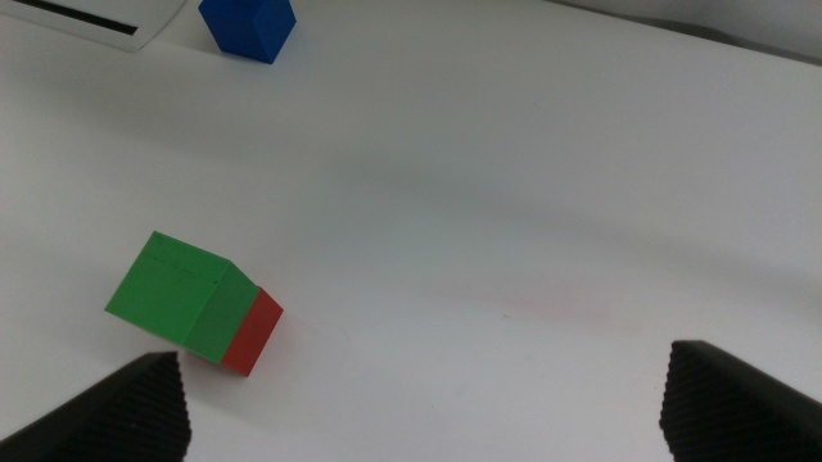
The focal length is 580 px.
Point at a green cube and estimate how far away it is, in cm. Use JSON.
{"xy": [184, 295], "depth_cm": 30.6}
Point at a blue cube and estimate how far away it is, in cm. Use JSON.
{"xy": [249, 25], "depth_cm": 45.9}
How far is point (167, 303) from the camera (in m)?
0.306
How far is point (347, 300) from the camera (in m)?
0.407
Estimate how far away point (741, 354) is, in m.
0.369
